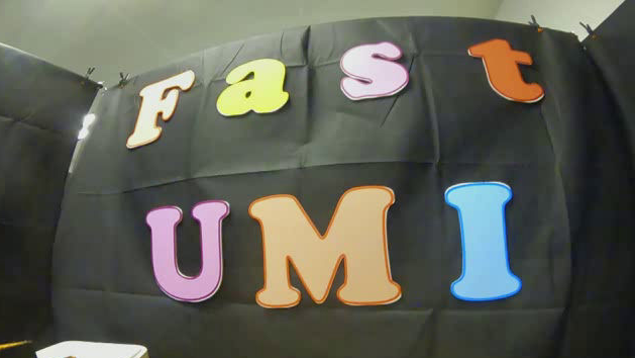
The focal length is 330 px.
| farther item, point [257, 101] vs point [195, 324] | point [257, 101] |
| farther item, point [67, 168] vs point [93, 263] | point [67, 168] |
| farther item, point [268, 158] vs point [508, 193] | point [268, 158] |
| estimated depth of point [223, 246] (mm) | 832 |
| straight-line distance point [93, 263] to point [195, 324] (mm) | 497 |
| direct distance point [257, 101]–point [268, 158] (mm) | 238 |
